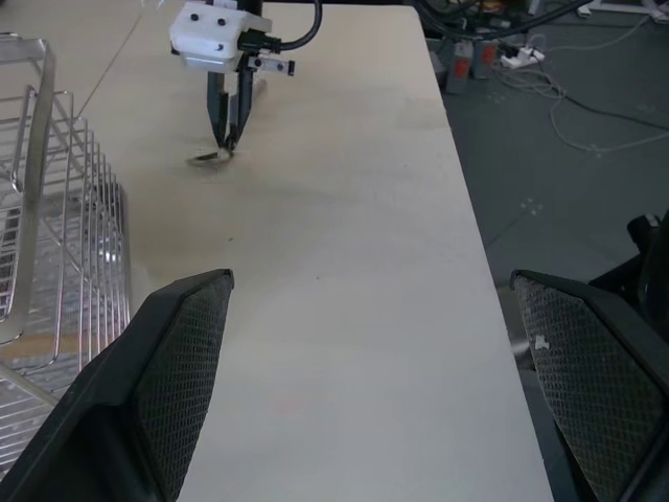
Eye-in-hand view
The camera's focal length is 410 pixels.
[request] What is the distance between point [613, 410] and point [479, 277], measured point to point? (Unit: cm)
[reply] 25.1 centimetres
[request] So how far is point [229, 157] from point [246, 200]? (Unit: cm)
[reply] 5.7 centimetres
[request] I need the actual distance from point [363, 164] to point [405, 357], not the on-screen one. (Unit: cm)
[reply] 18.8 centimetres
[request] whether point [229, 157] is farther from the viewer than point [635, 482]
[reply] yep
